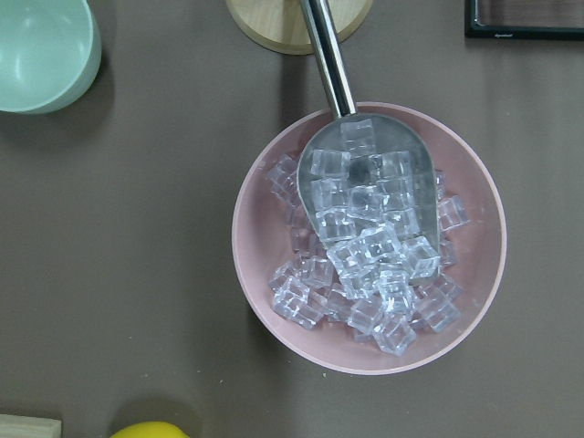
Depth reading at the surface at (43, 297) in centimeters? -> 41.4 cm
If you measured straight from the surface at (264, 419) to the surface at (43, 297) with a ruler, what would you get in centimeters? -> 24.5 cm
depth of the surface at (463, 299)
Measure in centimeters. -> 32.7 cm
What's the z-distance of the surface at (390, 81) from the camera in centimeters? -> 40.9 cm
